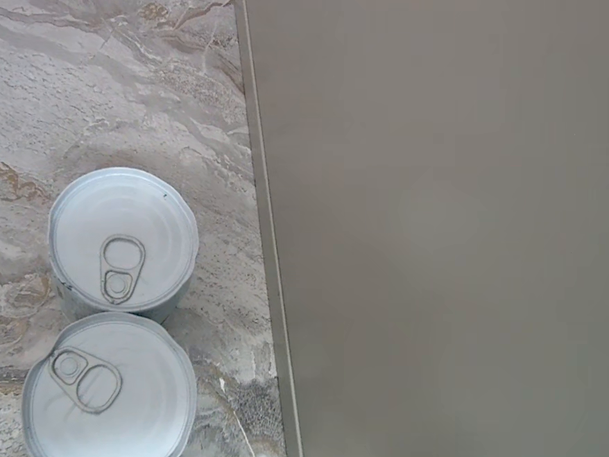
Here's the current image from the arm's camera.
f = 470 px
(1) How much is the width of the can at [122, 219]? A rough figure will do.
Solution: Roughly 7 cm
